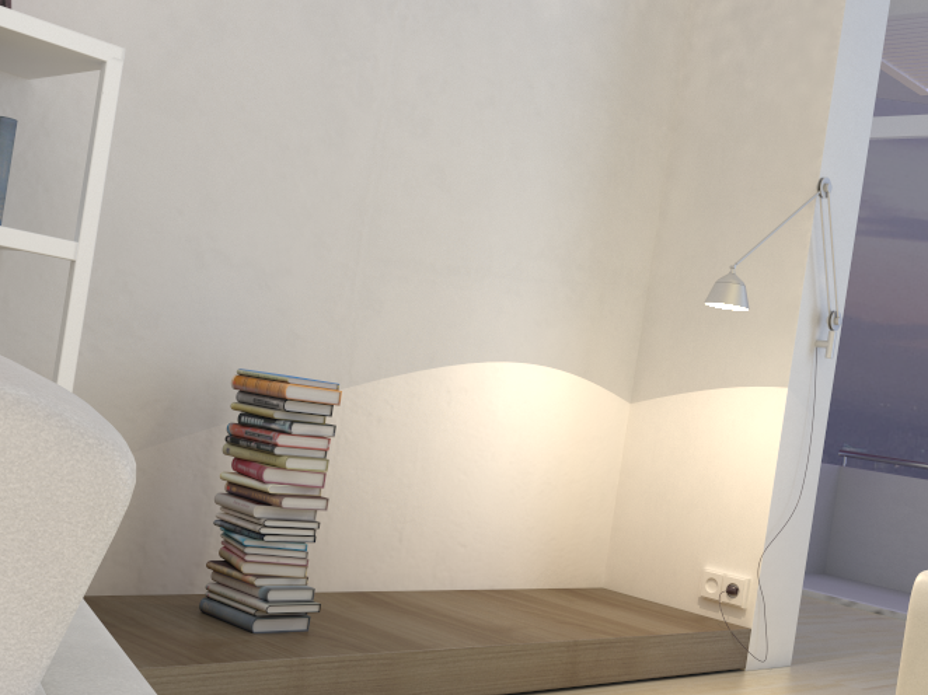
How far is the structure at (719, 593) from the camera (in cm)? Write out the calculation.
Edge pixels: (702, 583), (749, 593)
True size ≈ 18.9 cm
Apparent size = √((749 - 702)² + (593 - 583)²) = 48 px
Focal length ≈ 1240 px
Depth = focal length · true size / apparent size = 1240 · 18.9 / 48 = 488.2 cm
